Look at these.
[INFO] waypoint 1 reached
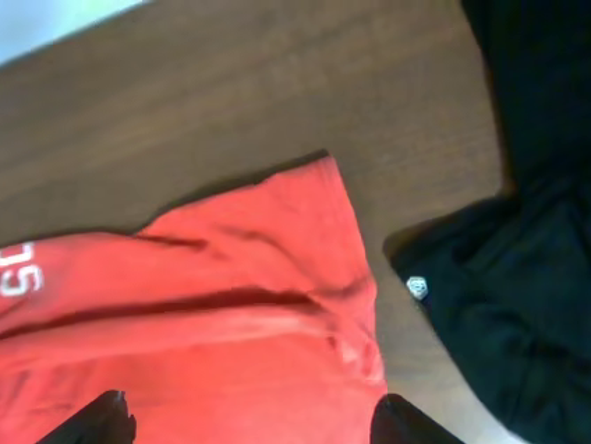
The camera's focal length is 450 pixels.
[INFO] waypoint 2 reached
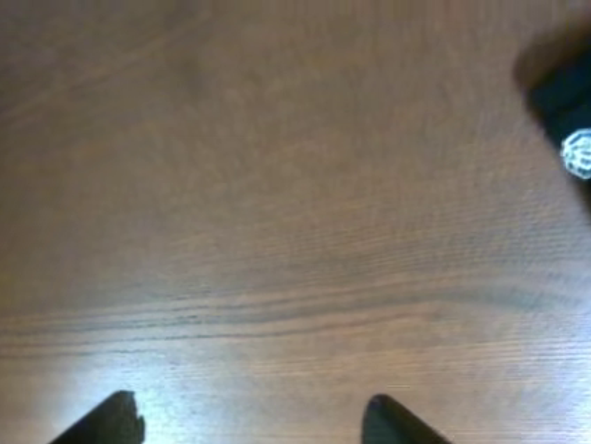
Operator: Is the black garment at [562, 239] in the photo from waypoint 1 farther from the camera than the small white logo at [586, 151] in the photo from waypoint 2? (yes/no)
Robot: yes
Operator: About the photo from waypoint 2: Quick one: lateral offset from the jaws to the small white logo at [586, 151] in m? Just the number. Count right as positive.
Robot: 0.135
